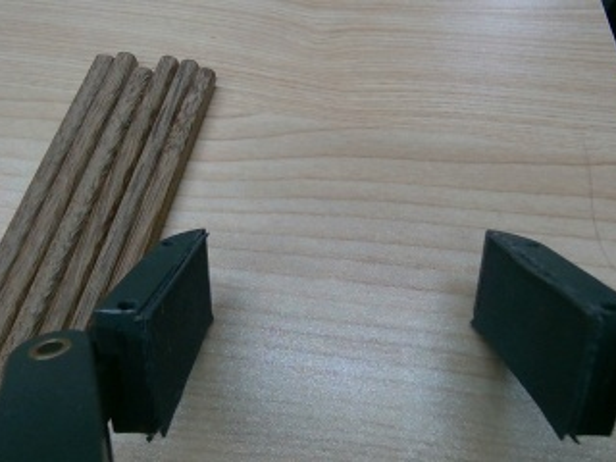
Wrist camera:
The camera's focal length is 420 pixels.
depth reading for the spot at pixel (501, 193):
125 millimeters.
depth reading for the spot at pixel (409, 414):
95 millimeters.
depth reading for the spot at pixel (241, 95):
146 millimeters.
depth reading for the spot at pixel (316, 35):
162 millimeters.
